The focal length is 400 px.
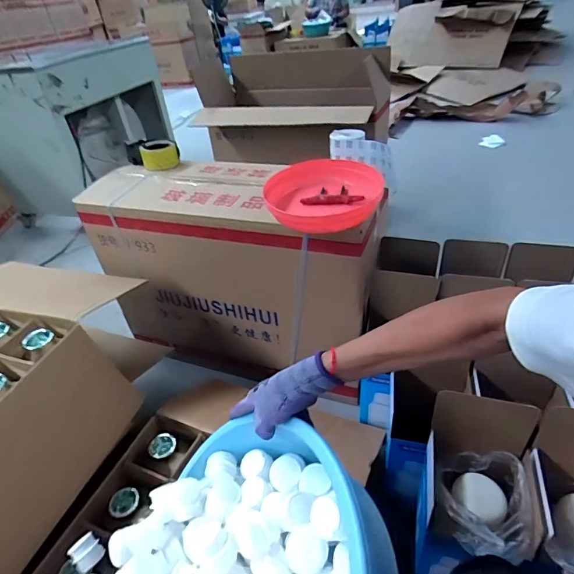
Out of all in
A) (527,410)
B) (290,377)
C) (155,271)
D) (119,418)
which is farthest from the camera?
(155,271)

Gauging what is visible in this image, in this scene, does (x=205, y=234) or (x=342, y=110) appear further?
(x=342, y=110)

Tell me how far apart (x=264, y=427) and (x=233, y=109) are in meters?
1.483

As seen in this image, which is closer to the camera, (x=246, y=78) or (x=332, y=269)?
(x=332, y=269)

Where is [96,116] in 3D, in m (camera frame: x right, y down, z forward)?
(-0.986, -0.887, 2.084)

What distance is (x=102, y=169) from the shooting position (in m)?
2.215

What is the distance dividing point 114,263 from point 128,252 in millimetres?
67

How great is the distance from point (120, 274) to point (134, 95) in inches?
64.83

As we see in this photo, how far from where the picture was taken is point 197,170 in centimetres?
107.3

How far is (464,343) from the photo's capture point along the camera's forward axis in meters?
0.420

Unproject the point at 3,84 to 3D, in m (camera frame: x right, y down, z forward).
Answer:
(-1.175, -0.837, 1.662)

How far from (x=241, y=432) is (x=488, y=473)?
1.373ft

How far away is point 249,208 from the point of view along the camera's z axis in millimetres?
872

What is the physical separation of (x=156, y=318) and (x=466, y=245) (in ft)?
2.793

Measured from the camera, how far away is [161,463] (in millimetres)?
782

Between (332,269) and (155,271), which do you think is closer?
(332,269)

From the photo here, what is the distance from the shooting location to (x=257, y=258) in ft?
2.888

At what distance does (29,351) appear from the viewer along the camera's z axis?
2.486 feet

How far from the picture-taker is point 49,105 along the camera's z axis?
1684 millimetres

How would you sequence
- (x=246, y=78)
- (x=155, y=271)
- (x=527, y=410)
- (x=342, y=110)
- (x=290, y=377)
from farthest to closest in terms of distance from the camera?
(x=246, y=78) → (x=342, y=110) → (x=155, y=271) → (x=527, y=410) → (x=290, y=377)

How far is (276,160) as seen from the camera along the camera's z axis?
5.734 feet

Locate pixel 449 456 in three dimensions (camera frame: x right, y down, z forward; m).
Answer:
(0.273, 0.284, 0.673)

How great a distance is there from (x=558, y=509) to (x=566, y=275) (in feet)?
1.657
